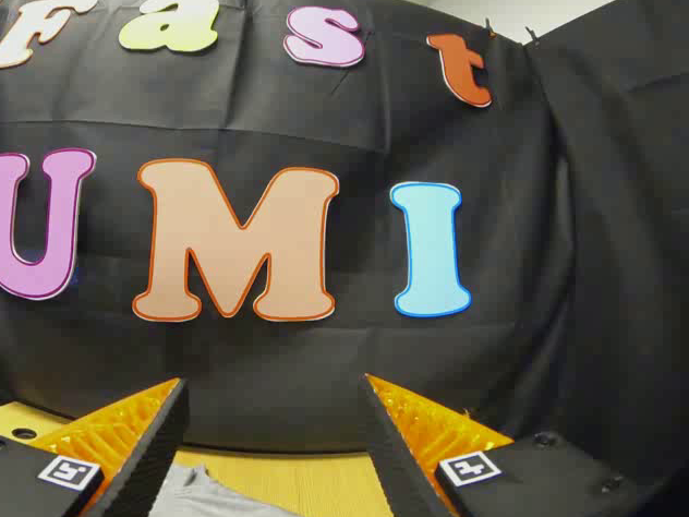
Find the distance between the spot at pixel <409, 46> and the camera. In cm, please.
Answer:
The depth is 80.5cm.
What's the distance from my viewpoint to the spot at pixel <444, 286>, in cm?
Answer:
Its depth is about 71.8cm.
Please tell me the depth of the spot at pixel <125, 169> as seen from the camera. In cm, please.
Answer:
Looks like 53.7cm.
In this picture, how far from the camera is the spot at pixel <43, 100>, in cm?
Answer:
Estimated at 44.2cm.
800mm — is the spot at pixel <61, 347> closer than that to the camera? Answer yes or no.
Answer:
Yes
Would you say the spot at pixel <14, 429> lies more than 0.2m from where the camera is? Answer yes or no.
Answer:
Yes
